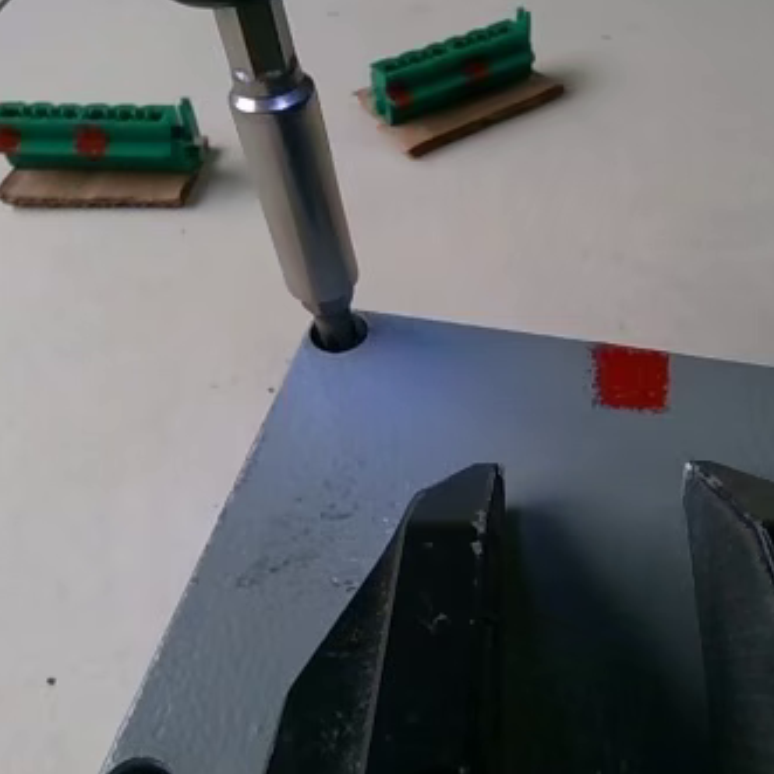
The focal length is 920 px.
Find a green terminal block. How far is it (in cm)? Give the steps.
Pixel: (417, 83)
Opposite edges: (371, 99), (529, 40)
Apparent size = sqrt((529 - 371)^2 + (99 - 40)^2) = 169 px
Physical size ≈ 4.5 cm
Depth = focal length * physical size / apparent size = 920 * 4.5 / 169 = 24.5 cm
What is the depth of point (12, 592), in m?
0.159
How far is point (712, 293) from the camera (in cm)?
20.5
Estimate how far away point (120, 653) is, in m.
0.153
